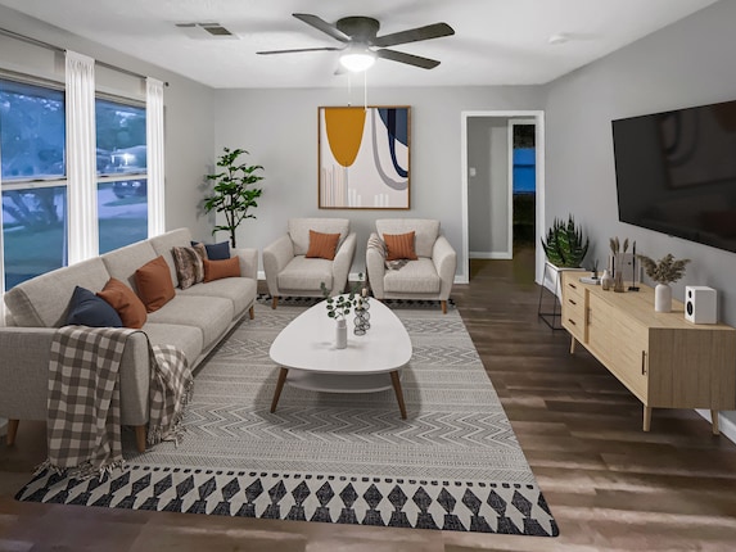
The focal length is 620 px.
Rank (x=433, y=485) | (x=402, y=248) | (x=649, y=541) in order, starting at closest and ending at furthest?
(x=649, y=541) < (x=433, y=485) < (x=402, y=248)

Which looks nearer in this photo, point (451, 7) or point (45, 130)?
point (451, 7)

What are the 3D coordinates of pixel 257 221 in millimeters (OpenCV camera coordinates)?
(-1394, -689, 7818)

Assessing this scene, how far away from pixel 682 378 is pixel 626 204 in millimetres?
1710

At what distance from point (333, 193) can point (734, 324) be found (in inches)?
201

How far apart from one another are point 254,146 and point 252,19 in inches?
147

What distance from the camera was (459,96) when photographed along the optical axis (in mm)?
7444

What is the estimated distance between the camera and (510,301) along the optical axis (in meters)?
6.73

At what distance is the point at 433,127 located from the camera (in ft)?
24.7

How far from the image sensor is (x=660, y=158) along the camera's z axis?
403 centimetres

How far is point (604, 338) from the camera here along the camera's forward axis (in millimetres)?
4131

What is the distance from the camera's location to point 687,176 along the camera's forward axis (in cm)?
370

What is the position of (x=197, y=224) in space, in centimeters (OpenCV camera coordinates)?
(-201, -61, 727)

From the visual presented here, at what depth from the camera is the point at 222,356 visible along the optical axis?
482 centimetres

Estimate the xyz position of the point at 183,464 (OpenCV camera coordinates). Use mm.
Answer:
(-930, 946, 3114)

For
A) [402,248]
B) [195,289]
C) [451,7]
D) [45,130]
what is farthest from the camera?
[402,248]

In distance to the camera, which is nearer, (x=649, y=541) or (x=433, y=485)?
(x=649, y=541)

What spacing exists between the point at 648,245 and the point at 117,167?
4449 millimetres

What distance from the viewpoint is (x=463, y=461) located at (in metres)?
3.15

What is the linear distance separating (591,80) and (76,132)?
435 cm

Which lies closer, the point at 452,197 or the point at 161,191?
the point at 161,191

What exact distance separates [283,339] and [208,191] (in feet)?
13.2

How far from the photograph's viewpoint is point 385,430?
3523 mm
